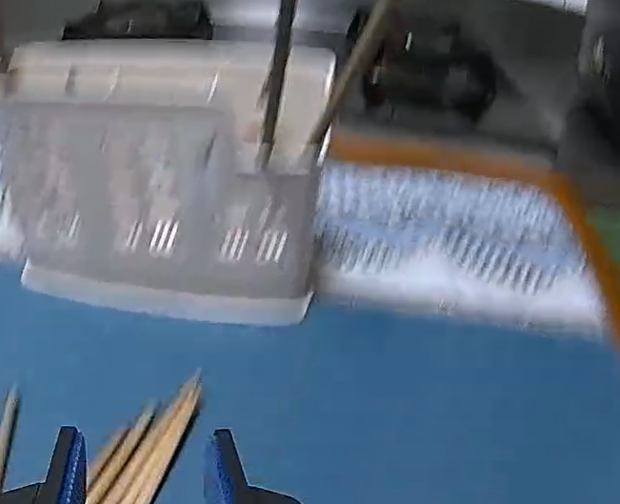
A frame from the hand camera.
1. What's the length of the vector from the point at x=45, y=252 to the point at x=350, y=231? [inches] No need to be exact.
Around 9 in
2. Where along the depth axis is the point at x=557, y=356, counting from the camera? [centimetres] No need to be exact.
Around 36 cm
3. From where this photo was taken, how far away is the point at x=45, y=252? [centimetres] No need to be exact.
Around 35 cm
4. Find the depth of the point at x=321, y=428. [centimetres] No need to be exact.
Around 30 cm
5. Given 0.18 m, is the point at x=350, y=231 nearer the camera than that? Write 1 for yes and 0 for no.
0
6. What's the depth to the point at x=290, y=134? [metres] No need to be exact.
Around 0.31 m
